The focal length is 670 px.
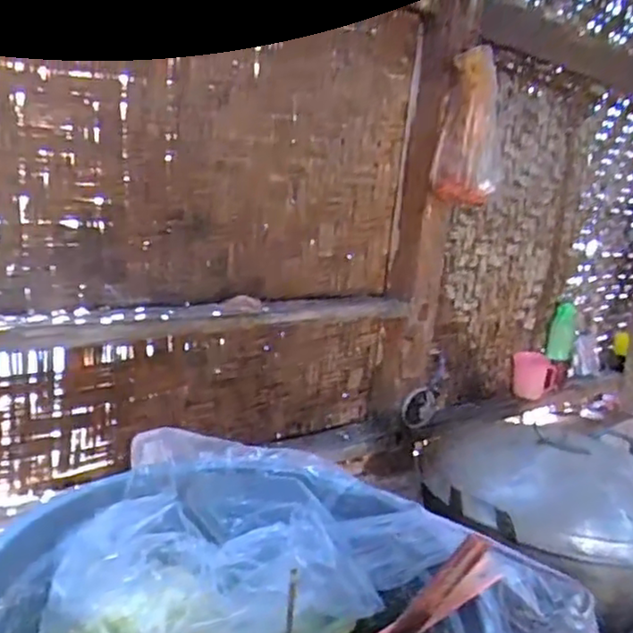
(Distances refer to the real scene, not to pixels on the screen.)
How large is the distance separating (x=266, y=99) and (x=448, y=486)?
70.2cm

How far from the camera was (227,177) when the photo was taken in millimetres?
1132

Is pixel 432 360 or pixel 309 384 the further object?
pixel 432 360

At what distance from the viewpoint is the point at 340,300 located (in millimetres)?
1353

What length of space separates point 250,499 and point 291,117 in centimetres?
71.2

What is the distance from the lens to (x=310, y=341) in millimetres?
1315

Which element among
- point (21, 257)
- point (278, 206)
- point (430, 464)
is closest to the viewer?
point (21, 257)

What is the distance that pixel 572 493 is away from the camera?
99.2 cm

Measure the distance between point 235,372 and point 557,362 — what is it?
3.379ft

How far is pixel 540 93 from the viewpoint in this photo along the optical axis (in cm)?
157.8

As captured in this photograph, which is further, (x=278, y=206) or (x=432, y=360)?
(x=432, y=360)

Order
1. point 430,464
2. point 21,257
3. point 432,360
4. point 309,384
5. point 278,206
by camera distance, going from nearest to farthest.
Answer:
point 21,257 → point 430,464 → point 278,206 → point 309,384 → point 432,360

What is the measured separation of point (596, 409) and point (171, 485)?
167.8 centimetres

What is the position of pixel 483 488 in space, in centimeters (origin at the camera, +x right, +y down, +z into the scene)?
(24.3, 25.0, 97.4)

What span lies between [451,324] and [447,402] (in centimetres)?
19.3

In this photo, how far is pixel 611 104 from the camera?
1.771 metres

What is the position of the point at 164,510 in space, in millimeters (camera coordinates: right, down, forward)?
(-147, 188, 647)

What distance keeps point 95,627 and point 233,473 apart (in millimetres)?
205

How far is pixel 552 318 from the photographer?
1.835 meters

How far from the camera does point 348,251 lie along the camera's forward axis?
1.322 metres

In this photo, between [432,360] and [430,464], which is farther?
[432,360]

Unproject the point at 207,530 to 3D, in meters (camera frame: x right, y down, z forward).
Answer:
(-0.113, 0.223, 0.697)

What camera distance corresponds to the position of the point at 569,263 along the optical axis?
182.1cm
